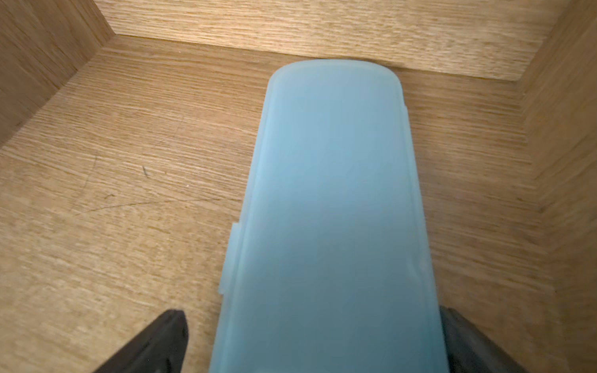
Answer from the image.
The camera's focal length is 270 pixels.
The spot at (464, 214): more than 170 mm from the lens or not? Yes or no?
No

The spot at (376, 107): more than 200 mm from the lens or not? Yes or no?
No

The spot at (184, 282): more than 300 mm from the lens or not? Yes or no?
No

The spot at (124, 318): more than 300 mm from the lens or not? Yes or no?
No

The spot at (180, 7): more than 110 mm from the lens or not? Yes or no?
Yes

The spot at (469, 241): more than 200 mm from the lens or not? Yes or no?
No

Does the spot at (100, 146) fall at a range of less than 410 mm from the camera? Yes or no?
Yes

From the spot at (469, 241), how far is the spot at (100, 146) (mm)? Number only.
206

